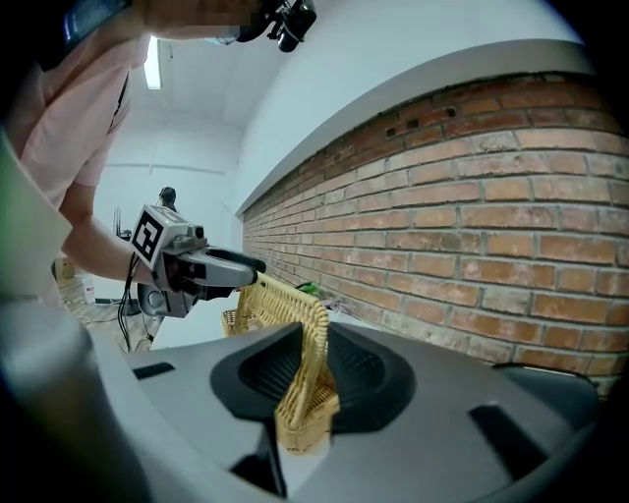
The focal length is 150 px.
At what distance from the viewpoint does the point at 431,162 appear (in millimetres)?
288

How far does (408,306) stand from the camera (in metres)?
0.342

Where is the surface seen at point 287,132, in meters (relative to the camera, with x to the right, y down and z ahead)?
(-0.139, -0.604, 0.645)

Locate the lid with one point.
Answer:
(280,300)

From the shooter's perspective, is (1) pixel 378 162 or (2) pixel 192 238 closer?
(2) pixel 192 238

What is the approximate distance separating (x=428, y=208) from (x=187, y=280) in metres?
0.504

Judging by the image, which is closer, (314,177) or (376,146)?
(376,146)

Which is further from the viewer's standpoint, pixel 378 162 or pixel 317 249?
pixel 317 249

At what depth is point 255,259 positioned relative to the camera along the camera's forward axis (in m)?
0.229

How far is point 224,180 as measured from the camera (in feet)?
6.731

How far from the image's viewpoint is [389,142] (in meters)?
0.376

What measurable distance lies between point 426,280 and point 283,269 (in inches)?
31.25

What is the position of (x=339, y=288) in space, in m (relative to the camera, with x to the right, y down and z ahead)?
(0.096, 0.151, 0.547)

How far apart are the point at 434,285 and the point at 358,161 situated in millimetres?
464

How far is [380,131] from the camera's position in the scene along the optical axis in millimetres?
395

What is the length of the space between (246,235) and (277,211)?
111.6 cm

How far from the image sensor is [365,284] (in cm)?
45.8

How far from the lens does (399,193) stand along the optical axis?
368 mm
